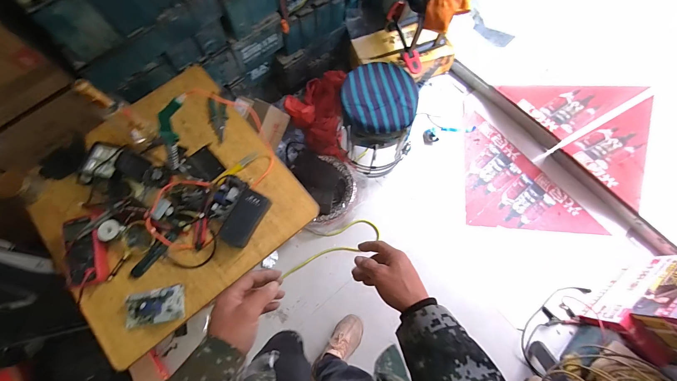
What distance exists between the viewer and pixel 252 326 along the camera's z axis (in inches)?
14.73

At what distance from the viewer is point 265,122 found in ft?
4.065

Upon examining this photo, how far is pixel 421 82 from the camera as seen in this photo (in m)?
1.358

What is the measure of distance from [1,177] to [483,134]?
1804 millimetres

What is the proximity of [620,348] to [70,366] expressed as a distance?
1.896 metres

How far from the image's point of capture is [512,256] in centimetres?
133.5

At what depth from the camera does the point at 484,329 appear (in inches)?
50.76

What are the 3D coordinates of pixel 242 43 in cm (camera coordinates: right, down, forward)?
(-35.2, -53.8, 108.2)

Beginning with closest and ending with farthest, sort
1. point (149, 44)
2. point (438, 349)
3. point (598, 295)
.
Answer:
point (438, 349)
point (149, 44)
point (598, 295)

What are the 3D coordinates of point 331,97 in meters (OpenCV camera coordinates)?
(-0.033, -0.448, 1.427)

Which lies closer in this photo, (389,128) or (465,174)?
(389,128)

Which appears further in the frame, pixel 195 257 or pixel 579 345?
pixel 579 345

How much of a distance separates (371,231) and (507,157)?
2.505 feet

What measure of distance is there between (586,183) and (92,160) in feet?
6.356

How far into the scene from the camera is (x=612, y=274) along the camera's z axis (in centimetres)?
129.0

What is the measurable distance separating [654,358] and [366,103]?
53.21 inches

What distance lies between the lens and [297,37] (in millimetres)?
1239

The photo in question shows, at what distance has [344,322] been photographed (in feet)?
4.021

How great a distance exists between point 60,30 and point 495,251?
1.663 meters

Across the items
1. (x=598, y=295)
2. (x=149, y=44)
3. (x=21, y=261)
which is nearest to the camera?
(x=21, y=261)

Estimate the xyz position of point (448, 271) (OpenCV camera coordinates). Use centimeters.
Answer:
(52.2, 38.2, 139.8)

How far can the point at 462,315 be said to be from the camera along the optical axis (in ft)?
4.386

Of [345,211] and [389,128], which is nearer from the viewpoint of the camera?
[389,128]
